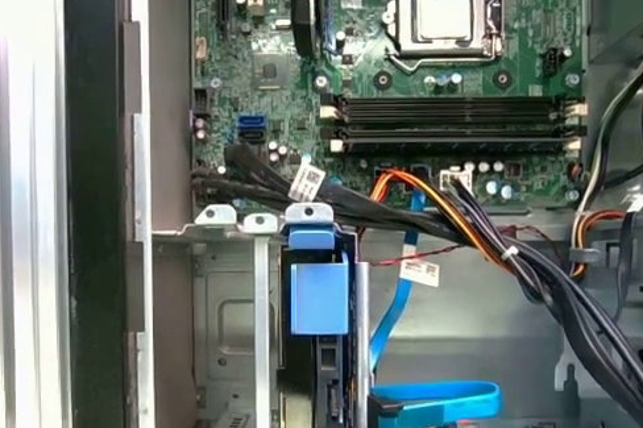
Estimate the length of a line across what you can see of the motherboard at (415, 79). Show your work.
Physical size ~ 24.2 cm
Endpoints: (194, 79), (583, 79)
Size in pixels = 583 - 194 = 389 px
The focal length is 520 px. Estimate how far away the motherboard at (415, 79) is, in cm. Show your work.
Distance = focal length * physical size / size in pixels = 520 * 24.2 / 389 = 32.3 cm
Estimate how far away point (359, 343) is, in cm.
20.1
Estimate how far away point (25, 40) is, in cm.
34.8
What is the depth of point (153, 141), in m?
0.259
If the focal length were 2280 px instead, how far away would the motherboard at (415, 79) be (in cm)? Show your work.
Distance = focal length * physical size / size in pixels = 2280 * 24.2 / 389 = 141.8 cm
